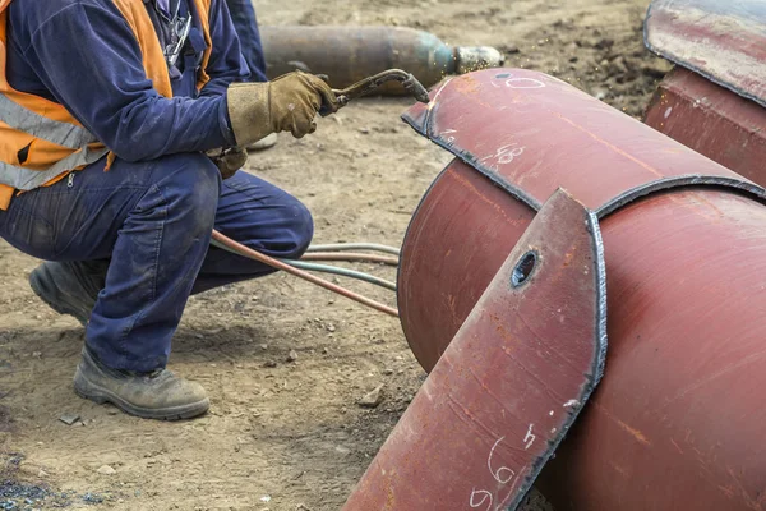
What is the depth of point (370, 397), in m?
3.52
